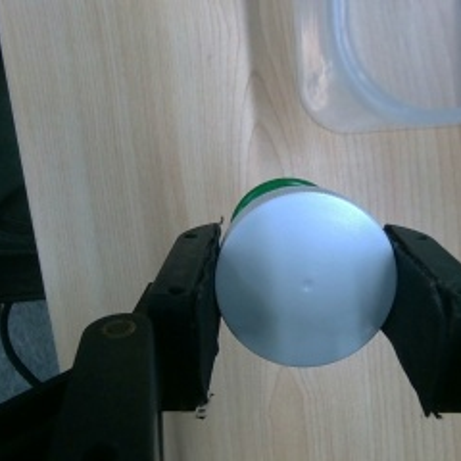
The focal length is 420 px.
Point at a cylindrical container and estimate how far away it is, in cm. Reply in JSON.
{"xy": [306, 273], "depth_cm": 8.4}
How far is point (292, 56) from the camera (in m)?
0.236
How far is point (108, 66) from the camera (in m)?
0.228
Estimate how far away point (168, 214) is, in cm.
24.2
